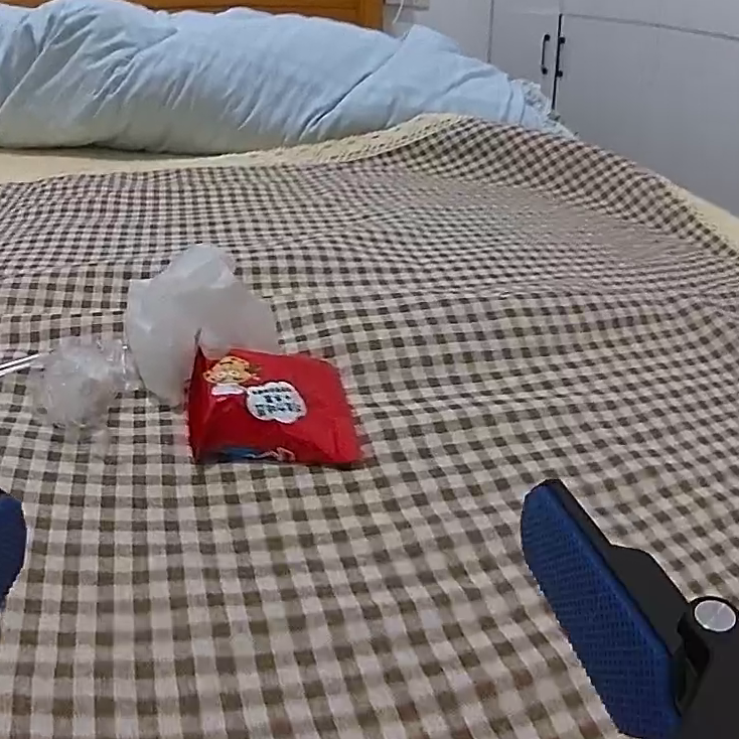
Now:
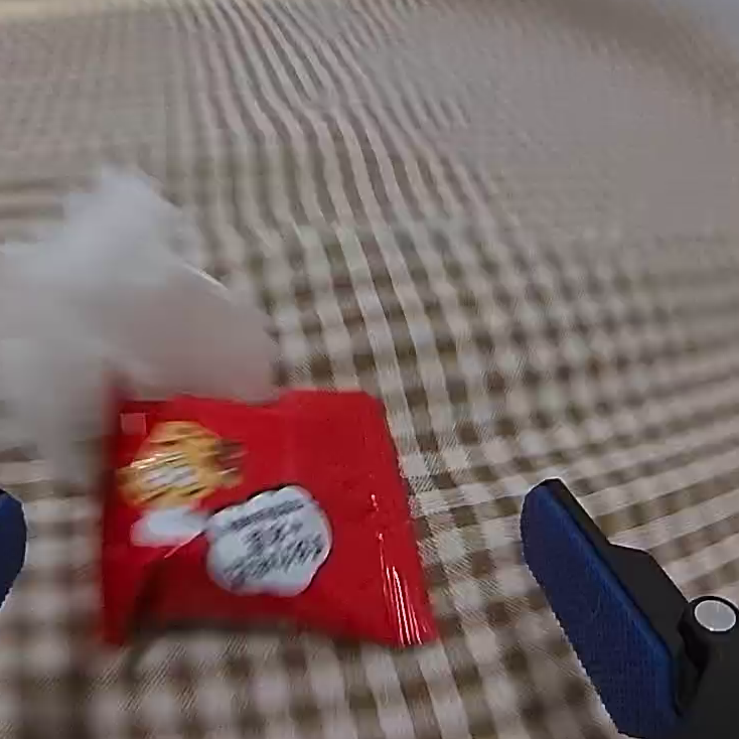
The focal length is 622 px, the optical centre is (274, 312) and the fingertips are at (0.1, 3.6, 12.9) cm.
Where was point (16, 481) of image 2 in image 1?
[112, 435]
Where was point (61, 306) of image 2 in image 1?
[166, 300]
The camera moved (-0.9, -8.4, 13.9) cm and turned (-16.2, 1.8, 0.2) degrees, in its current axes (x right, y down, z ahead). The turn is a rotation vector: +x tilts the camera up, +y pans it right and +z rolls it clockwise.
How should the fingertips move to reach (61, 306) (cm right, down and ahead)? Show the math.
Match in image 1: (166, 300)
Lens distortion: small
Without the rotation = (166, 300) rotated by (16.2, -1.8, -0.2) degrees = (140, 118)
Shift in y = 118 - 306 = -188 px
Pixels from centre = 118 - 312 = -194 px
Depth = (focal length * move down - pixels from centre * move ahead) / shift = (622 * (-8.4) - (-194) * 13.9) / (-188) = (-5224.8 - (-2696.6)) / (-188) = -2528.2 / (-188) = 13.4 cm
Right of the camera ≈ -4.8 cm
Down from the camera ≈ -0.1 cm
From the fingertips = (right, down, depth) - fingertips = (-4.8, -0.1, 13.4) - (0.1, 3.6, 12.9) = (-4.9, -3.7, 0.5) cm
Between the fingers? no
